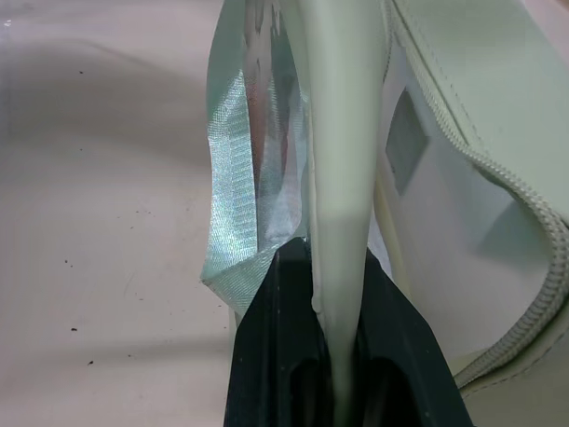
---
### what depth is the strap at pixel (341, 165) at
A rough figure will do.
6cm

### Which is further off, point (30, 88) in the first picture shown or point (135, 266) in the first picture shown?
Point (30, 88) in the first picture shown

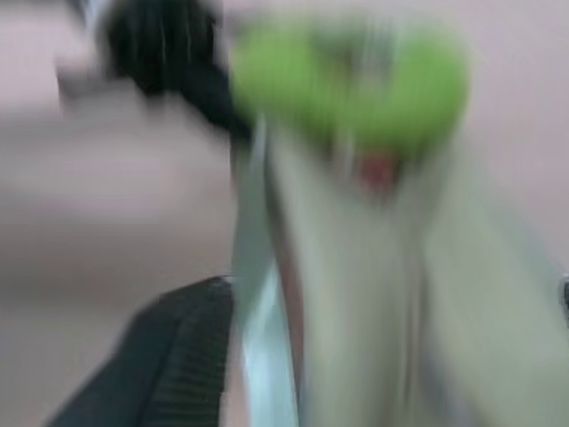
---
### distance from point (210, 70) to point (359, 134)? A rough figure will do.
14cm

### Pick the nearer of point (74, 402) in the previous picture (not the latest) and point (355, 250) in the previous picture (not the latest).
Point (355, 250) in the previous picture (not the latest)

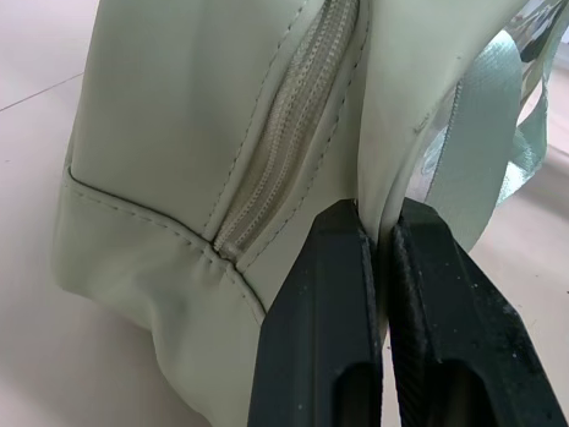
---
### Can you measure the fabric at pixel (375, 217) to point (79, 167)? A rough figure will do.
9cm

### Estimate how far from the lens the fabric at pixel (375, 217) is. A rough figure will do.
8cm

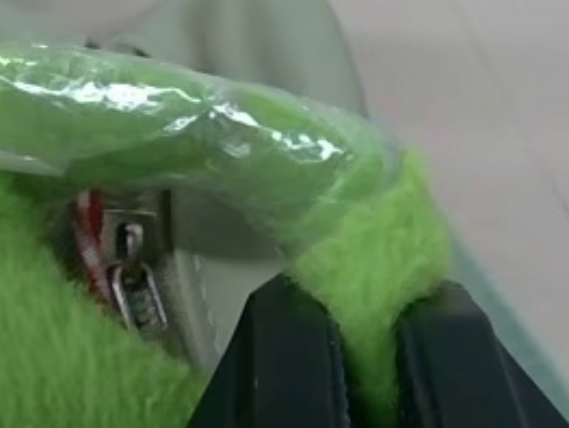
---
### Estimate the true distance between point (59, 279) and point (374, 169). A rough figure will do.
3cm

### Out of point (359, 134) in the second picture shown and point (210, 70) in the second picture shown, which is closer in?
Point (359, 134) in the second picture shown

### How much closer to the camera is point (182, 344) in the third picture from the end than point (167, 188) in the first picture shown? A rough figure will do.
16cm

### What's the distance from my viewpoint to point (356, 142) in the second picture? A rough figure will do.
19cm

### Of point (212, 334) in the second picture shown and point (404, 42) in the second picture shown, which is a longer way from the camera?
Point (404, 42) in the second picture shown

